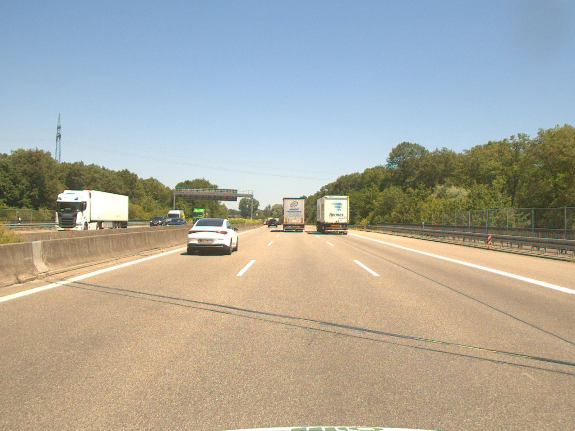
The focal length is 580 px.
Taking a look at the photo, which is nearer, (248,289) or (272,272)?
(248,289)

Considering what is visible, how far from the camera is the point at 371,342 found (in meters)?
7.52

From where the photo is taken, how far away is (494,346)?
23.5 feet

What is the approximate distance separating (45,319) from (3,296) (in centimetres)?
363

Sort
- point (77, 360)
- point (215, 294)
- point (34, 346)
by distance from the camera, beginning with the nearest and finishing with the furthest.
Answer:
point (77, 360), point (34, 346), point (215, 294)

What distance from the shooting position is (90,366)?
630cm

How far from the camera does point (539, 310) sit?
10062 mm

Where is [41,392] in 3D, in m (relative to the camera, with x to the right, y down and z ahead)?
(-2.27, 1.55, 5.44)

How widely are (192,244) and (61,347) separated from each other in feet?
46.8

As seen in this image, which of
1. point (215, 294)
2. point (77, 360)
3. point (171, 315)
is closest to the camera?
point (77, 360)

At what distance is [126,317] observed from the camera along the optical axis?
954 centimetres

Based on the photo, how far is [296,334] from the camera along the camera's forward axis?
800 cm

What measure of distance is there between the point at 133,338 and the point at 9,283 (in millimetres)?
6784

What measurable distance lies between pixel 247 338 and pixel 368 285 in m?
6.72

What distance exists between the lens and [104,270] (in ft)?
58.6

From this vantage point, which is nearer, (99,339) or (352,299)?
(99,339)

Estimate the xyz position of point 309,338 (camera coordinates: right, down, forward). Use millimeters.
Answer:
(301, 1571, 7772)

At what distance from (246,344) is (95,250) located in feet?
43.3

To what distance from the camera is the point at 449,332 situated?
8184 millimetres

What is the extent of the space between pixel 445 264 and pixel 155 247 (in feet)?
43.4

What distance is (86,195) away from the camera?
58.3 metres

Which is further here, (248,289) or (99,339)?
(248,289)

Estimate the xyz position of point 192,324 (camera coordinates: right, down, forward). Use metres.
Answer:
(-1.46, 1.59, 8.96)
